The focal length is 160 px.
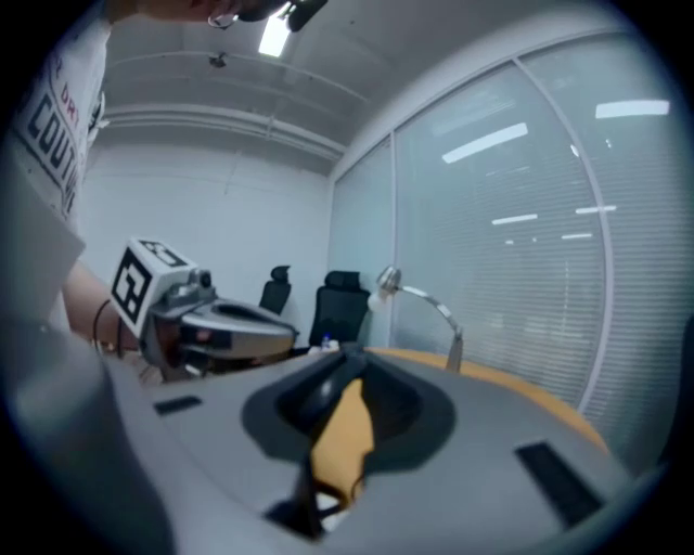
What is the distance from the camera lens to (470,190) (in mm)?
663

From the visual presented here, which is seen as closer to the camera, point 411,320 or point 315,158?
point 411,320

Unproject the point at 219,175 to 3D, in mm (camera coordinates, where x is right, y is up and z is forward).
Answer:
(-1662, 1245, 1544)

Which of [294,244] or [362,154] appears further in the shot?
[294,244]

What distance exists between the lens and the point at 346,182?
179.6 cm

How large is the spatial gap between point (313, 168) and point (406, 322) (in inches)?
95.00

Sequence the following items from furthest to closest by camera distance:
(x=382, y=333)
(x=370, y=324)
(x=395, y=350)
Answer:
(x=370, y=324)
(x=382, y=333)
(x=395, y=350)

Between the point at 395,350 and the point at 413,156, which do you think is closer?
the point at 395,350

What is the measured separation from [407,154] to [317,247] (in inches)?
59.94

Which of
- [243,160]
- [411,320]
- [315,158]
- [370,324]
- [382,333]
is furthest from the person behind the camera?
[315,158]

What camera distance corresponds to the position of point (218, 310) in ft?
0.504

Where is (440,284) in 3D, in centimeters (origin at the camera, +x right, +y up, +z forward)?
(47.6, -6.0, 80.0)

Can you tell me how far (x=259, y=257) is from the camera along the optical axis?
1.809 metres

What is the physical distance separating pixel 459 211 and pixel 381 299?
2.276 ft

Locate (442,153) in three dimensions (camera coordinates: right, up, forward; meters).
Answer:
(0.555, 0.725, 0.776)

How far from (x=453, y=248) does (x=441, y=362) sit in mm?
554

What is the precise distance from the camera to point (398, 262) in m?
1.064

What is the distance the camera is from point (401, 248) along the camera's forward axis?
1.049 metres

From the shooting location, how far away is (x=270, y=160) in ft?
6.109

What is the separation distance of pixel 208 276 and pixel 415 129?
1491 millimetres

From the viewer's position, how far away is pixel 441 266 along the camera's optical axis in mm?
801

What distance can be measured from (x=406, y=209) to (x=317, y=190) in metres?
1.631

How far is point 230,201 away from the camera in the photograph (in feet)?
5.356
